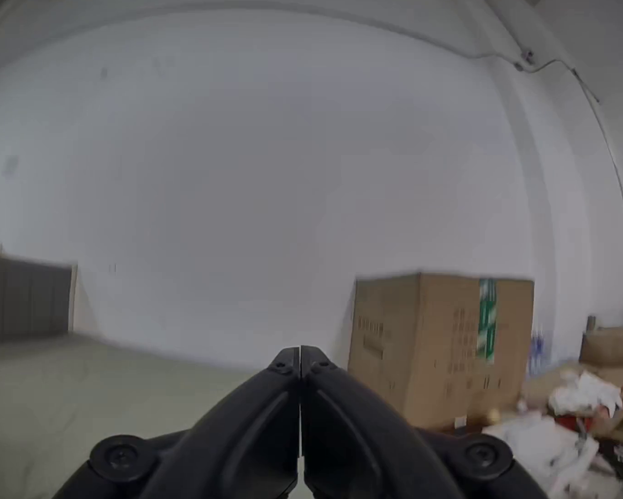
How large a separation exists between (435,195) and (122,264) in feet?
6.056

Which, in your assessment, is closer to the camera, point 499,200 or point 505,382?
point 505,382

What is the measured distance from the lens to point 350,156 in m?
1.440

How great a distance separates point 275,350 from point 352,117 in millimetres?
1434

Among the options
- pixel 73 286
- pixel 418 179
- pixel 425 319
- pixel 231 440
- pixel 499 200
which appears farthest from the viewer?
pixel 499 200

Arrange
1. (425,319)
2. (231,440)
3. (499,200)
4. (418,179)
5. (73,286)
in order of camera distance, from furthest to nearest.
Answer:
(499,200)
(418,179)
(73,286)
(425,319)
(231,440)

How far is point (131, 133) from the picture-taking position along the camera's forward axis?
1.199 metres

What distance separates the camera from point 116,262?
107.0cm

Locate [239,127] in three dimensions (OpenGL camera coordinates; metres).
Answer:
(-0.406, 0.702, -1.342)

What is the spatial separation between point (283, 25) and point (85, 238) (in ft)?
6.994

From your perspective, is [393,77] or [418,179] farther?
[393,77]

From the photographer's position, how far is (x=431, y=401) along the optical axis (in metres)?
0.648

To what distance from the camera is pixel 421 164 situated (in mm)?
1541

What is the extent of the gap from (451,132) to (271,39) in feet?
5.122

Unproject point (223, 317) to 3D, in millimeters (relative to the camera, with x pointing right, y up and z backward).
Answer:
(-412, -322, -1149)

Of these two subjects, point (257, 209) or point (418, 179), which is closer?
point (257, 209)

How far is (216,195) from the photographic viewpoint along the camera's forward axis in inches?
48.90

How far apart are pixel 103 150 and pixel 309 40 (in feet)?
5.577

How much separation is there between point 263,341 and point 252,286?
268 mm

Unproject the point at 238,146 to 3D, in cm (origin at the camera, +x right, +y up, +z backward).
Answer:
(-39.7, 56.9, -131.9)

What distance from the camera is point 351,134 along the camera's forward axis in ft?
4.840

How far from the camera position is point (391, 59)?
1736 millimetres

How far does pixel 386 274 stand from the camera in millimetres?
1349
